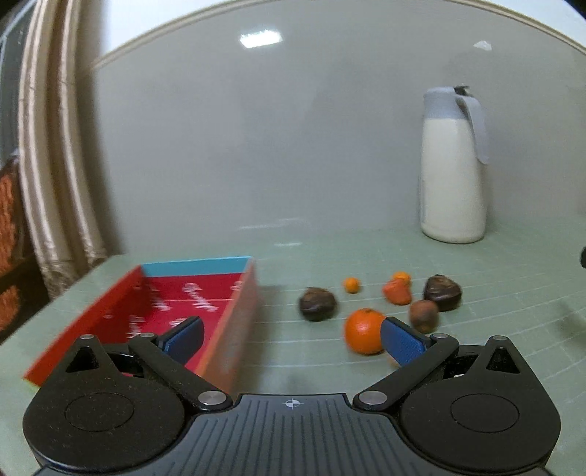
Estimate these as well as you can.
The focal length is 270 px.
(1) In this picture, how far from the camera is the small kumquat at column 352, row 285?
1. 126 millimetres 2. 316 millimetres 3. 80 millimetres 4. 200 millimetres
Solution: 2
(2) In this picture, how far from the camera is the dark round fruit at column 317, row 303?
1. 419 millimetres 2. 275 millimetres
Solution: 2
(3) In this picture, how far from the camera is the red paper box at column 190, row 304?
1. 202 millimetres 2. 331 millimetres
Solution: 2
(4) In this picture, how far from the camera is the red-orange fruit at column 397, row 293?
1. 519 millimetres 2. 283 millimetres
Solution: 2
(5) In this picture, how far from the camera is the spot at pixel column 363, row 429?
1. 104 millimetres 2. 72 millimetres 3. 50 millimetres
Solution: 3
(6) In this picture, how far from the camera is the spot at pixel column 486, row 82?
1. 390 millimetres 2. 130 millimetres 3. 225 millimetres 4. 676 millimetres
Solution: 1
